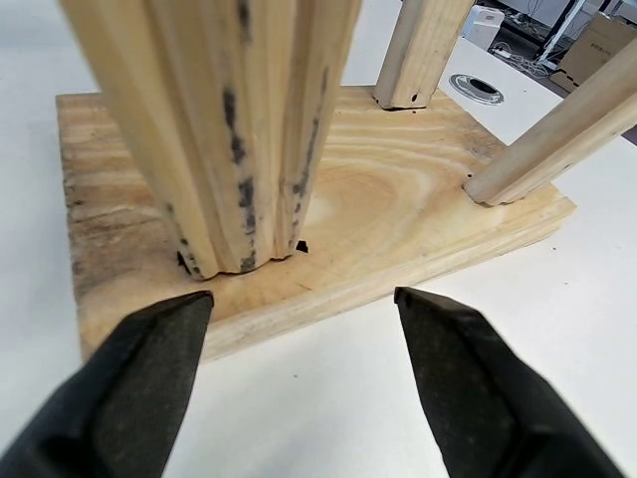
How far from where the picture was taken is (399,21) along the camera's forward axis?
0.629 ft

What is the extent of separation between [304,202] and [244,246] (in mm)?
27

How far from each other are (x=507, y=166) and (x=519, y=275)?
0.200 feet

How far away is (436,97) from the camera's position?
0.809 ft

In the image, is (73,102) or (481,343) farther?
(73,102)

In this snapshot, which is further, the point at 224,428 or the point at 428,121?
the point at 428,121

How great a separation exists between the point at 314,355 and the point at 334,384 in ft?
0.046

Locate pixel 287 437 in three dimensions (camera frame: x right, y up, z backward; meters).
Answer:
(-0.010, -0.063, -0.108)

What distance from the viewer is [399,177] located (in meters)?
0.177

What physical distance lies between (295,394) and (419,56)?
214 mm

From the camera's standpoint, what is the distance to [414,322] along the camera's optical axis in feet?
0.288

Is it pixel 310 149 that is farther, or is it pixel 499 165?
pixel 499 165

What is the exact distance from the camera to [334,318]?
0.136 metres

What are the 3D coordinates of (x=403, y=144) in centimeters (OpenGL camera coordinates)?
(5.7, 7.5, -19.6)

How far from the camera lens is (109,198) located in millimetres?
124

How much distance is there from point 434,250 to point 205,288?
10.6 centimetres

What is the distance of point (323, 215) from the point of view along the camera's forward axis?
15.0 centimetres

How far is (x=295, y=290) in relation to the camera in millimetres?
124

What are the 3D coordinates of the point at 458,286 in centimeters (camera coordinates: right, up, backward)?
(7.6, -1.4, -16.1)

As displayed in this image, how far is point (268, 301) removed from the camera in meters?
0.121

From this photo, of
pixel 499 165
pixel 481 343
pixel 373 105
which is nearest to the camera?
pixel 481 343

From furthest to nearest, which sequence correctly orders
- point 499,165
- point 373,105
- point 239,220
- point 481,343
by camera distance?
point 373,105 → point 499,165 → point 239,220 → point 481,343

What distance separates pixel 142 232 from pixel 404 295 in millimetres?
100
